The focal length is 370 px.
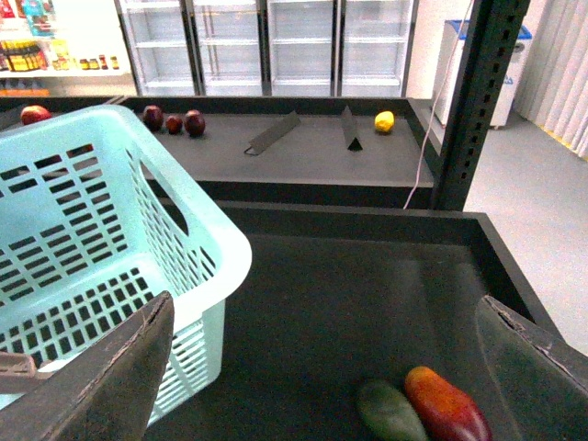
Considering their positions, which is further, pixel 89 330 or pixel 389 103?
pixel 389 103

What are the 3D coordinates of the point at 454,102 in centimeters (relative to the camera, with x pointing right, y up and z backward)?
(31.0, 23.7, -70.4)

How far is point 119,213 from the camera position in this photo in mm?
449

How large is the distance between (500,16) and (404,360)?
56.0cm

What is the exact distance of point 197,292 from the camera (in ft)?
0.764

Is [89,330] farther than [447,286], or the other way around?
[447,286]

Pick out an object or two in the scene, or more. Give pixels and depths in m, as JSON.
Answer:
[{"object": "dark-green fruit", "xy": [390, 414], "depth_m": 0.446}]

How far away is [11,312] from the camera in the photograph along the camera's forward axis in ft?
1.404

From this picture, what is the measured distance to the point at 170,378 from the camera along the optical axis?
1.047 ft

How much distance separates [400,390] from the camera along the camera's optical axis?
0.506m

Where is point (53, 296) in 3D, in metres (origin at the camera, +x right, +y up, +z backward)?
(-0.299, -0.089, -0.452)

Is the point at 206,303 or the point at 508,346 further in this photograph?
the point at 206,303

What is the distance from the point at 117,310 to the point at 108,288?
1.34 inches

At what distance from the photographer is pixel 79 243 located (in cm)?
43.8

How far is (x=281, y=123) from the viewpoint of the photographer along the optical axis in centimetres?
138.7

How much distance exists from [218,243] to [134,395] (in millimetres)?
187

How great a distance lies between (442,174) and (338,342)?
0.436 meters

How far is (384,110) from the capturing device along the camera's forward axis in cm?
148.6
